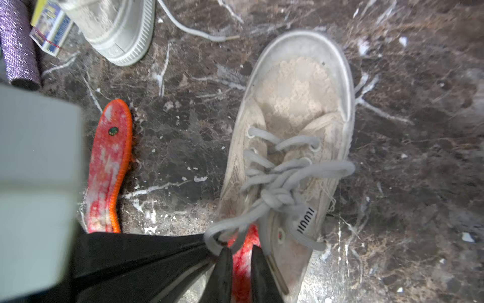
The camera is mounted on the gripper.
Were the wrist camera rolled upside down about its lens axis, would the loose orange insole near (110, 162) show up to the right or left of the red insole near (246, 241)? right
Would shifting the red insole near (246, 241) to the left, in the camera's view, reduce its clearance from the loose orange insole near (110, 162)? yes
